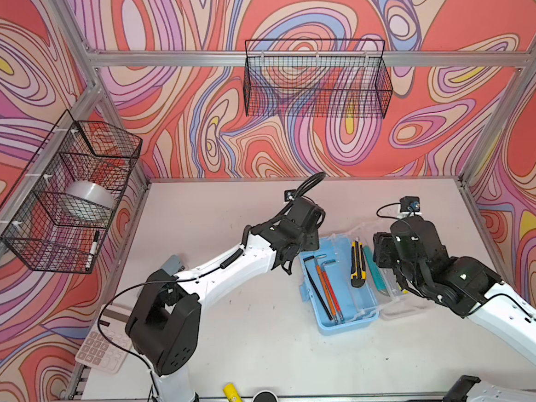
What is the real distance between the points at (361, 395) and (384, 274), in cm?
29.0
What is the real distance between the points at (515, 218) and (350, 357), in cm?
64.7
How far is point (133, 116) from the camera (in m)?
1.076
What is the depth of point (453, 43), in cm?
92.2
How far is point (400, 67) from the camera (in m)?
0.978
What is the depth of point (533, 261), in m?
0.939
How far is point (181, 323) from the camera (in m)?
0.450
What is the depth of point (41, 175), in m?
0.713
